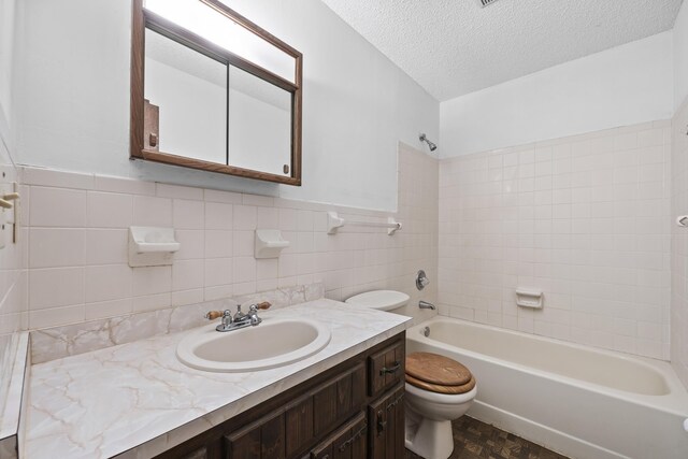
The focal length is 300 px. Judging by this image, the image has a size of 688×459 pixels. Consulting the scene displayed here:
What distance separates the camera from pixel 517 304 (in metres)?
2.32

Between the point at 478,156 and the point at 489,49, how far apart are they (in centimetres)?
81

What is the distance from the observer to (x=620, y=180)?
1.97 metres

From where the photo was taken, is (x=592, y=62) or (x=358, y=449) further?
(x=592, y=62)

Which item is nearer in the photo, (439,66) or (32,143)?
(32,143)

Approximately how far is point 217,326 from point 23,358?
49 centimetres

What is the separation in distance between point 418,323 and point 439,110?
192 cm

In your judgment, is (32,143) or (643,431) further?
(643,431)

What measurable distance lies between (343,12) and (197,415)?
197 cm

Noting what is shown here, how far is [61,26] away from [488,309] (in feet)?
9.34

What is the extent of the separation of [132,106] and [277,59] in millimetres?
680

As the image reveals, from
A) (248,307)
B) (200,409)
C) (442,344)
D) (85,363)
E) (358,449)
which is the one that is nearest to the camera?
(200,409)

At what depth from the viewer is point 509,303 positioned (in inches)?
93.2

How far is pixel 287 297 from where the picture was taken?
1406 millimetres

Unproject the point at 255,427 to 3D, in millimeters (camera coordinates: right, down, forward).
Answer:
(-210, 469, 708)

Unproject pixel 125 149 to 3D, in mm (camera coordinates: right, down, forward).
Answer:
(-701, -255, 957)

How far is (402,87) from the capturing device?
228cm

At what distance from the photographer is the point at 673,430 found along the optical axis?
134cm

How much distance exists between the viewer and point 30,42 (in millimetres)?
798

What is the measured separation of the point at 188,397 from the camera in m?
0.65

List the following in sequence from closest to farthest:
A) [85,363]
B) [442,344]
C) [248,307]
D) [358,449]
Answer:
[85,363]
[358,449]
[248,307]
[442,344]

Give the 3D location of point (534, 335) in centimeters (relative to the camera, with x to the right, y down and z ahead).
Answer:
(143, 80, 223)

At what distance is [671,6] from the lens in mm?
1625
